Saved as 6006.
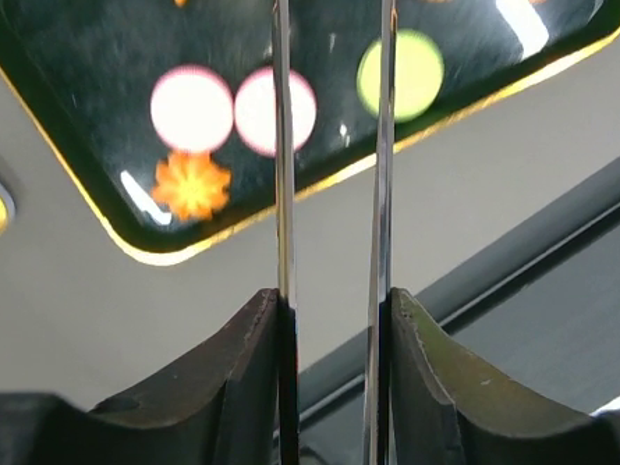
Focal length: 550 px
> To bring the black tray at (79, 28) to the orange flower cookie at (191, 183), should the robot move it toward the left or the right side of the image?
right
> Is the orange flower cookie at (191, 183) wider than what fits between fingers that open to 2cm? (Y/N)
Y.
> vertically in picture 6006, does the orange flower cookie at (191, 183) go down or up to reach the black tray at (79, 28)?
up
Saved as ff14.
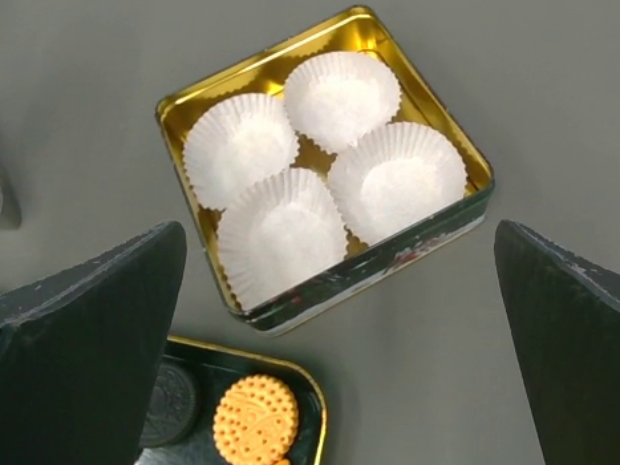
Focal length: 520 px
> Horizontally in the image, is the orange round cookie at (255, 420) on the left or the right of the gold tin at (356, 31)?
left
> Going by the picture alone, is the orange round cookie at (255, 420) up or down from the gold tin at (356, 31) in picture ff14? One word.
down
